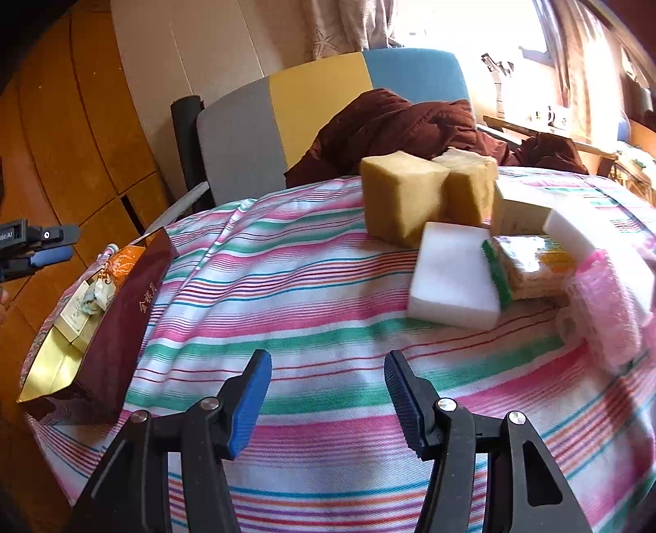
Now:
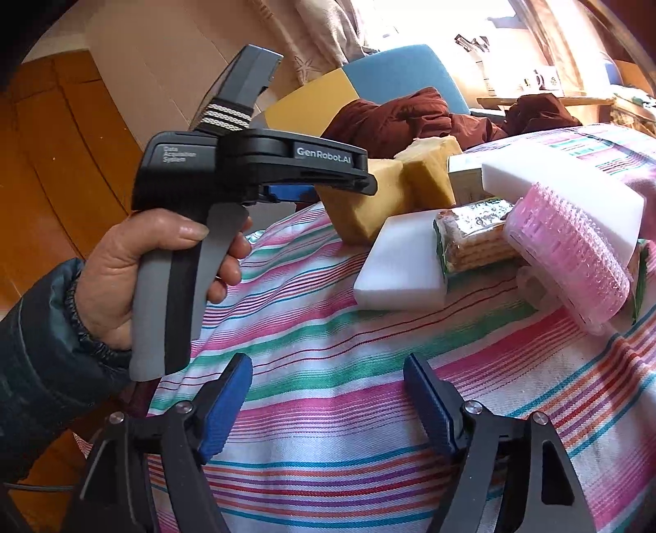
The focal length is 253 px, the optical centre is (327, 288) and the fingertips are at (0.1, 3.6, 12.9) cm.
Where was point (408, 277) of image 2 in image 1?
[465, 295]
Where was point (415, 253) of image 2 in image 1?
[466, 270]
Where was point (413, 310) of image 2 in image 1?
[462, 327]
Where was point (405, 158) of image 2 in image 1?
[450, 166]
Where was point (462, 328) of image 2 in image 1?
[511, 353]
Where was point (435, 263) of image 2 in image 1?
[489, 286]
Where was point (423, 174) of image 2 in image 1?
[465, 188]
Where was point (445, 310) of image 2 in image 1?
[491, 332]
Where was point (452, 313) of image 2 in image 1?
[498, 336]
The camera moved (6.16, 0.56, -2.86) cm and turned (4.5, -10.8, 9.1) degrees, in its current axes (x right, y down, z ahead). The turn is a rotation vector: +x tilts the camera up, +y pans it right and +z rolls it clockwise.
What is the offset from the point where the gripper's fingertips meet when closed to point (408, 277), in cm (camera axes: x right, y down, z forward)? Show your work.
Match in image 1: (465, 295)
Lens distortion: too large to triangulate
Depth ≈ 14.8 cm
Right of the camera ≈ 4.9 cm
Down from the camera ≈ -0.6 cm
Offset = (right, down, depth) - fingertips = (4.9, -0.6, 14.8) - (0.1, 3.6, 12.9) = (4.8, -4.2, 1.9) cm
Between the fingers? no
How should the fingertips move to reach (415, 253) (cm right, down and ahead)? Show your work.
Match in image 1: (466, 270)
Lens distortion: too large to triangulate
Depth ≈ 16.1 cm
Right of the camera ≈ 5.9 cm
Down from the camera ≈ -2.3 cm
Offset = (right, down, depth) - fingertips = (5.9, -2.3, 16.1) - (0.1, 3.6, 12.9) = (5.8, -5.9, 3.2) cm
Between the fingers? no
